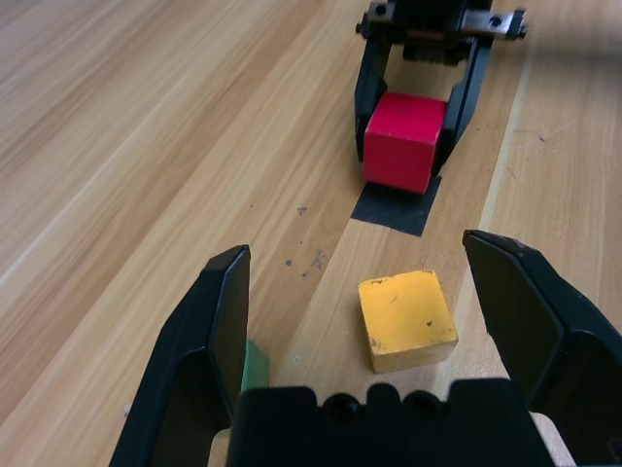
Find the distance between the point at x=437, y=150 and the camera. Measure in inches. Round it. 9in
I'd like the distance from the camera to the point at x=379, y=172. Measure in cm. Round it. 25cm
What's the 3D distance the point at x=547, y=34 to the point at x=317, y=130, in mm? 221mm
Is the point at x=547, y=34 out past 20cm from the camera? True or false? true
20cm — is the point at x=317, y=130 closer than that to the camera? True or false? false
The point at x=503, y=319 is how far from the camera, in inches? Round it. 4in
